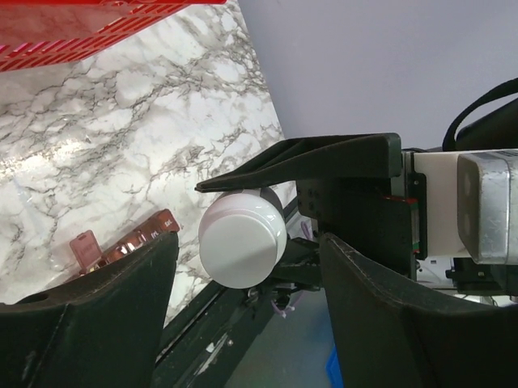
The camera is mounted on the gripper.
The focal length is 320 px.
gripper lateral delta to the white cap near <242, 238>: Left by 0.3 cm
